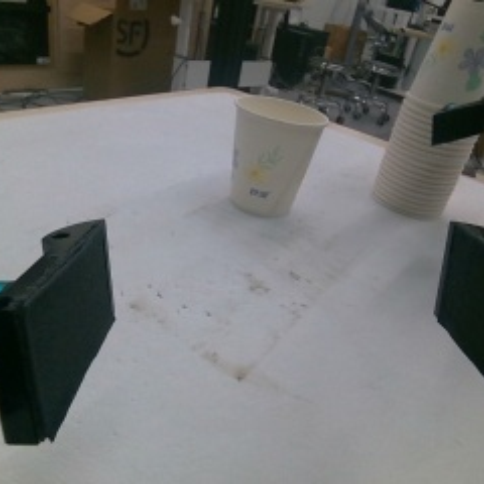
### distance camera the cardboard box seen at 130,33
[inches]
97.6 inches, roughly.

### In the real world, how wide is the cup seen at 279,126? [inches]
I'd say 2.3 inches.

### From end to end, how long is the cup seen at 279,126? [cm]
I make the cup seen at 279,126 about 9.9 centimeters.

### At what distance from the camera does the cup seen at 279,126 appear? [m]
Maybe 0.310 meters.

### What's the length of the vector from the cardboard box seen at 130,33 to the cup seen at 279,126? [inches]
About 99.0 inches, straight-line.

